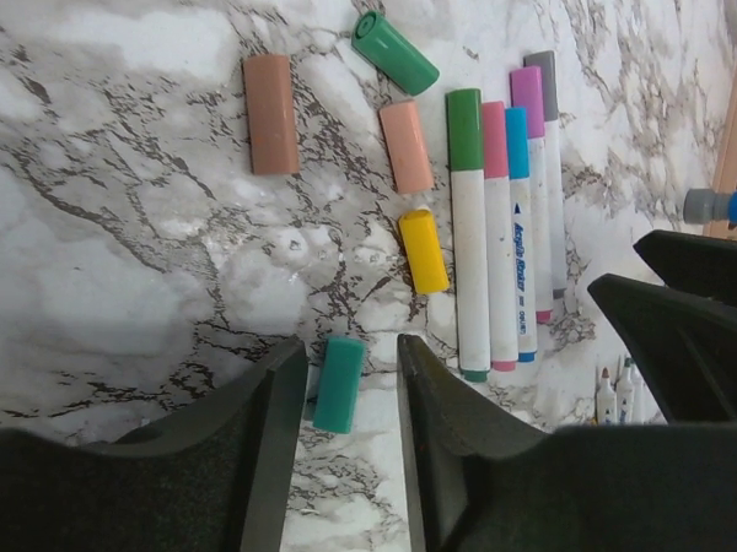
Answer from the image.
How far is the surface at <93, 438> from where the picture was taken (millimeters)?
Around 114 millimeters.

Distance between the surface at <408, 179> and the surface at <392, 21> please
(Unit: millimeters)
About 53 millimeters, straight-line.

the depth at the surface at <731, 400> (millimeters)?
Approximately 180 millimeters.

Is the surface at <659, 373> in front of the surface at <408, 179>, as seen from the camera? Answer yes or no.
No

